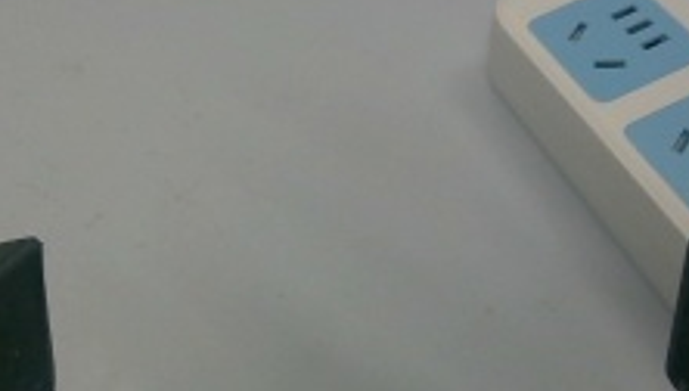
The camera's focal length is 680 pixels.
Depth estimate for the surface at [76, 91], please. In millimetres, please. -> ~240 millimeters
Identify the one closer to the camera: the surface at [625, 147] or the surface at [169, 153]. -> the surface at [625, 147]
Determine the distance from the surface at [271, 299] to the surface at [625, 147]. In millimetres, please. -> ~100 millimeters
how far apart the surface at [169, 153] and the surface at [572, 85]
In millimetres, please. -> ~125 millimeters
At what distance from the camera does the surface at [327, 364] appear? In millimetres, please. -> ~178 millimeters
